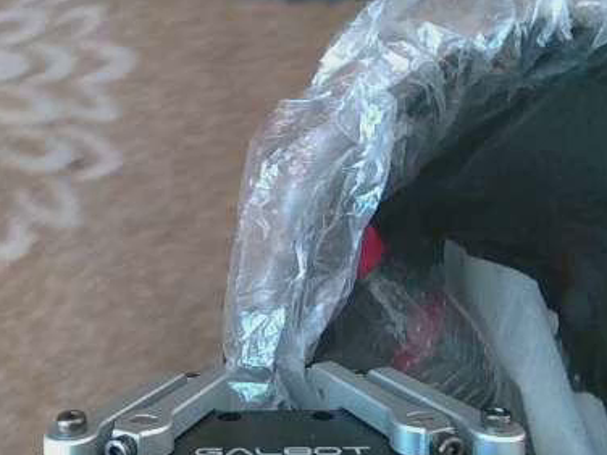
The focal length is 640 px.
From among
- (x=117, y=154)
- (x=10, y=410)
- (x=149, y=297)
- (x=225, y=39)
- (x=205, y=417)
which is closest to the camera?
(x=205, y=417)

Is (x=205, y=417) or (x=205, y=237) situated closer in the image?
(x=205, y=417)

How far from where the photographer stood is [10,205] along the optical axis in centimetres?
45.5

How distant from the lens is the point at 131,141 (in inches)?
19.86

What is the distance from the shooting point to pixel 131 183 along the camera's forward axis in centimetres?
49.1

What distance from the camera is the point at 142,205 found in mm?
487

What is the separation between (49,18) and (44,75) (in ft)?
0.196

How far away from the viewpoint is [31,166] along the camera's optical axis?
47.1 centimetres

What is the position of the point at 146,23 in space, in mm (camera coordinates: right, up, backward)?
(-141, 183, -553)

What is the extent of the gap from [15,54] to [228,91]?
0.182 metres

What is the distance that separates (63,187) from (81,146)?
4.0 centimetres

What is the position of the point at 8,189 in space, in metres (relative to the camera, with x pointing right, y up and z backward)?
(-0.223, 0.029, -0.459)

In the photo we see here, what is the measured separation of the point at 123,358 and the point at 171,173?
0.501ft

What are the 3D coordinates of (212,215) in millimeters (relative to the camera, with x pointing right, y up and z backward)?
(-73, 10, -501)

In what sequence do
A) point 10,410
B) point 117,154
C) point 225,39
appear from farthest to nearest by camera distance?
1. point 225,39
2. point 117,154
3. point 10,410

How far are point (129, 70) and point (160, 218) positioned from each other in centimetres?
14.0

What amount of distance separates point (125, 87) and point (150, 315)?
19.8 centimetres

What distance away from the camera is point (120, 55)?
53.2 cm

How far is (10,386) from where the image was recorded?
409mm

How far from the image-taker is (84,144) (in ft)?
1.612

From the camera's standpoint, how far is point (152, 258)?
18.61 inches

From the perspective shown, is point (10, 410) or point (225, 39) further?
point (225, 39)

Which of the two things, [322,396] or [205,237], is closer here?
[322,396]
